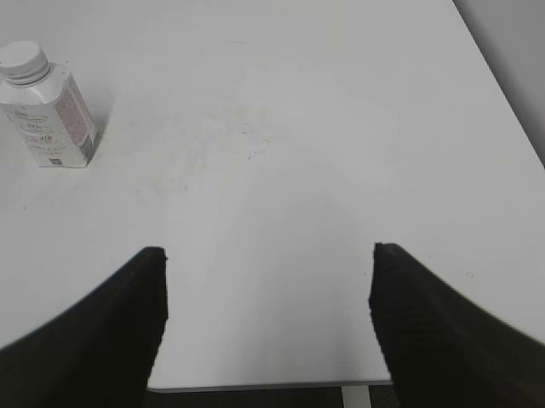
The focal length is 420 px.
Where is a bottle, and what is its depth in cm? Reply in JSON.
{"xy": [52, 116], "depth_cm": 38.9}
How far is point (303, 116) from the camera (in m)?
0.49
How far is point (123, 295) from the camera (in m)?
0.09
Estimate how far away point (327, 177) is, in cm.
43.7
